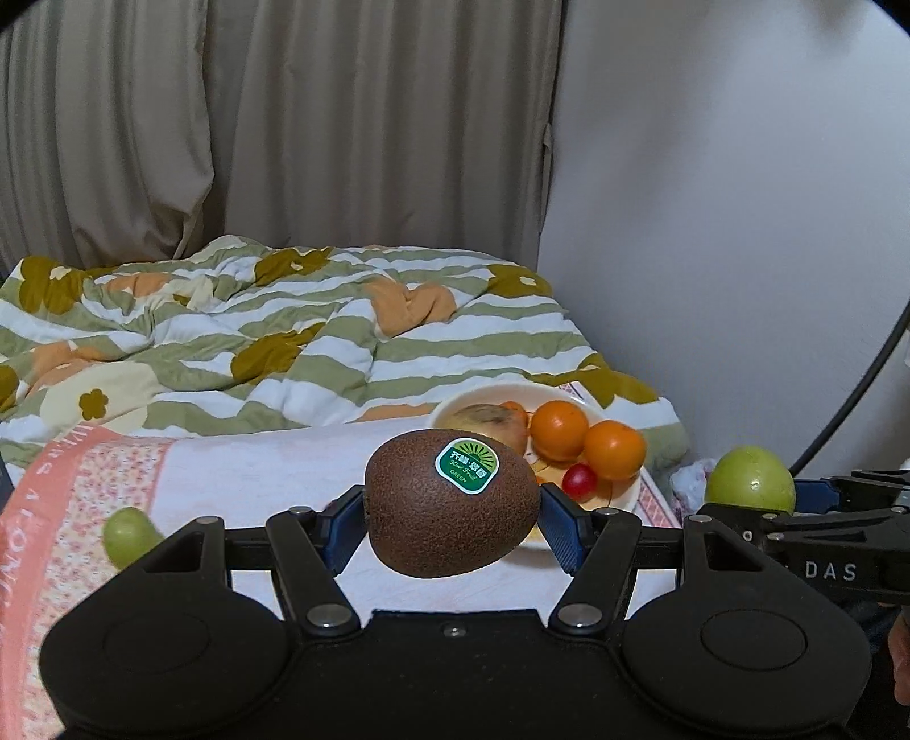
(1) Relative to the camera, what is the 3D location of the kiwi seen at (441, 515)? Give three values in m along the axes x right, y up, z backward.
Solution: (-0.005, -0.034, -0.121)
